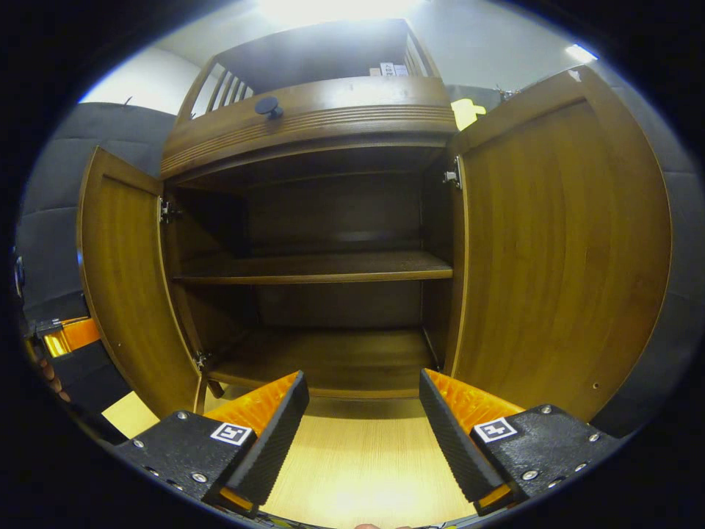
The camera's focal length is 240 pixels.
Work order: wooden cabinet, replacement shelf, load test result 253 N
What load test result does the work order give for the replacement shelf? The work order gives a load test result of 253 N.
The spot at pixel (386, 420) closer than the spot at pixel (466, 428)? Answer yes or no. No.
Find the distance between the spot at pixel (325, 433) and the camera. The depth of the spot at pixel (325, 433) is 10.1 in.
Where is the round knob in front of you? The round knob is on the front of the drawer, above the open compartment.
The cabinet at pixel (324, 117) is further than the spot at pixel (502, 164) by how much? The cabinet at pixel (324, 117) is farther from the camera than the spot at pixel (502, 164) by 2.8 in.
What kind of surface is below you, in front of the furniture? It is a light, wood-look surface.
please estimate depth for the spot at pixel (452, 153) Looking through the camera, the spot at pixel (452, 153) is about 7.4 in away.
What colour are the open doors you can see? Brown
